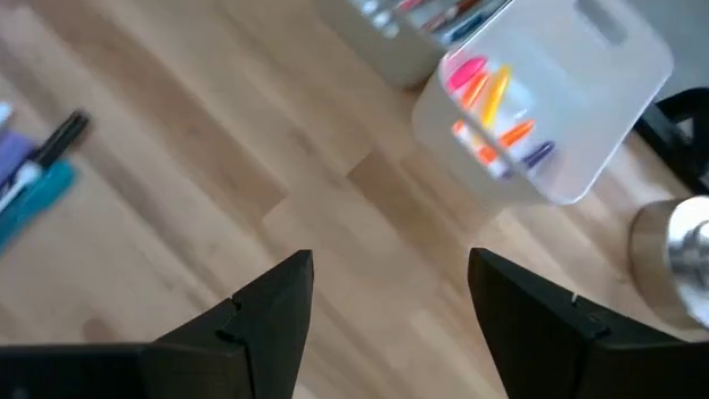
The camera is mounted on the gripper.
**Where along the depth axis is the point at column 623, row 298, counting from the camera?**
About 0.339m from the camera.

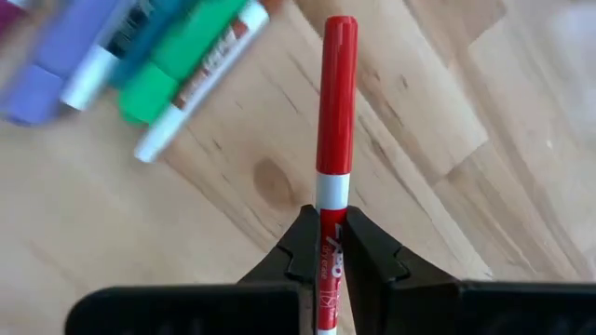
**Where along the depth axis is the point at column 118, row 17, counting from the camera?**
About 0.127m from the camera.

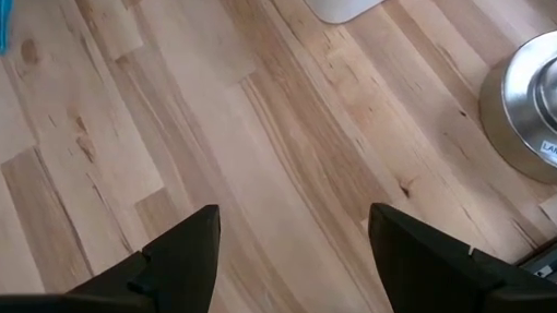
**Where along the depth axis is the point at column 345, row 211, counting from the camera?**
About 0.300m from the camera.

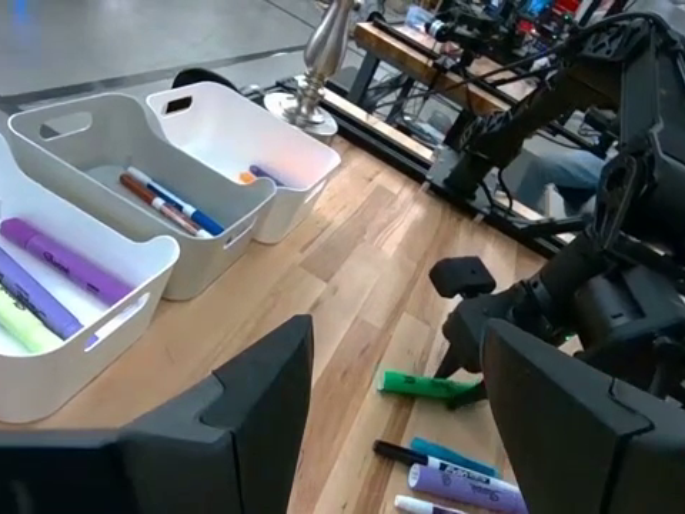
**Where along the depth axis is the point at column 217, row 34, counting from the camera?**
About 3.463m from the camera.

